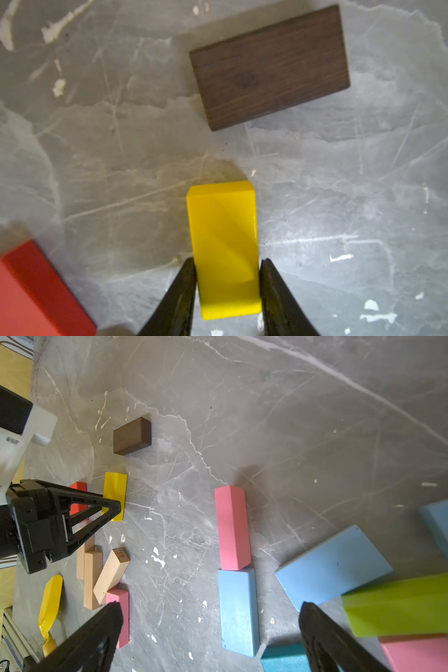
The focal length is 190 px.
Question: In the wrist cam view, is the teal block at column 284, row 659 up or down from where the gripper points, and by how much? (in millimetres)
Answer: Down: 61 millimeters.

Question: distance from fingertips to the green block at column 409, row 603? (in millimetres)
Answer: ~99 millimeters.

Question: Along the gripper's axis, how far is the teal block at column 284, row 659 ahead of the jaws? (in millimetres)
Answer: ~11 millimeters.

